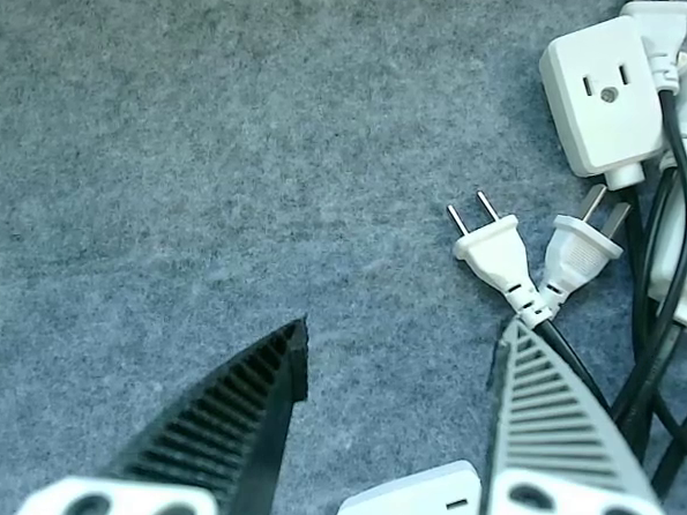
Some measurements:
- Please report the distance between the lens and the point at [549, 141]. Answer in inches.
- 7.9 in
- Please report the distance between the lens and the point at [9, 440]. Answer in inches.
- 8.2 in
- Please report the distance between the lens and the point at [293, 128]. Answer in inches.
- 8.6 in
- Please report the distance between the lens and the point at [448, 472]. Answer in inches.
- 6.7 in
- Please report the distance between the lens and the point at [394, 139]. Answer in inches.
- 8.3 in
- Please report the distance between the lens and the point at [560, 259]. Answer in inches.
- 7.1 in
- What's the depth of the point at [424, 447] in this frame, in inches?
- 7.3 in
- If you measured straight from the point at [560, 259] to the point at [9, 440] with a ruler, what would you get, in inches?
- 8.8 in
